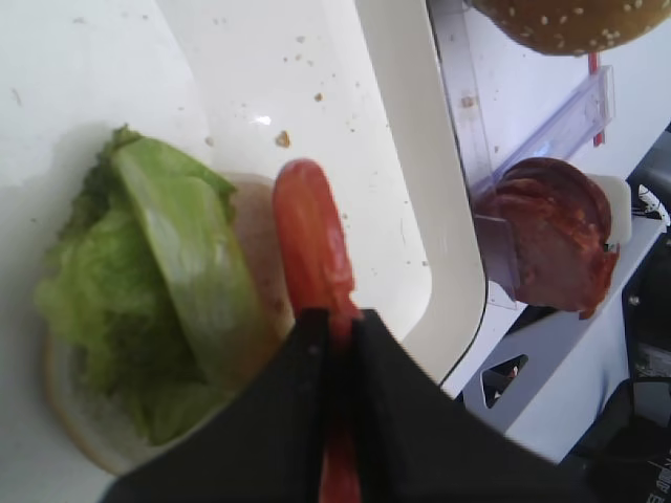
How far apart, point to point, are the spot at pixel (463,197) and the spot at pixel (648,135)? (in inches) 11.8 inches
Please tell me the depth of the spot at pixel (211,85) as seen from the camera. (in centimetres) 15.1 centimetres
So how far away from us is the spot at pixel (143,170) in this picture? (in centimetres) 12.2 centimetres
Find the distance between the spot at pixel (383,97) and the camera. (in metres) 0.200 metres
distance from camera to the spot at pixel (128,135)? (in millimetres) 127 millimetres
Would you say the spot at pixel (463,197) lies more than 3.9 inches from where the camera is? Yes
